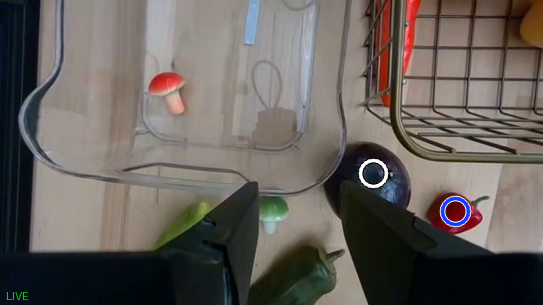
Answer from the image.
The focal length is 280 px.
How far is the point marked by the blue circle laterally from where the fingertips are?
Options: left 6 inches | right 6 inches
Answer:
right 6 inches
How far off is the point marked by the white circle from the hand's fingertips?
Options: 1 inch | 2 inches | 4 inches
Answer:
4 inches
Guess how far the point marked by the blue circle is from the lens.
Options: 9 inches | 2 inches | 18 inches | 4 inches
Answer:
9 inches
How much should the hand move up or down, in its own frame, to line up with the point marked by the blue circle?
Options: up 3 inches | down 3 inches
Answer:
down 3 inches
